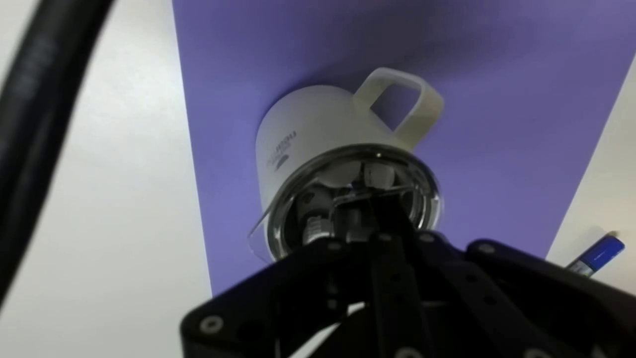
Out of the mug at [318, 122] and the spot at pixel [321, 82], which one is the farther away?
the spot at pixel [321, 82]
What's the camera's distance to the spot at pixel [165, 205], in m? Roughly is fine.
0.25 m
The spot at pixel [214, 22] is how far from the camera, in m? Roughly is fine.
0.20 m
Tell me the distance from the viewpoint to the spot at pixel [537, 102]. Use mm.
277 mm
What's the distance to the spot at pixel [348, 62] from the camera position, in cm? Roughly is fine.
23 cm
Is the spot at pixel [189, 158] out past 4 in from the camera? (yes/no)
yes
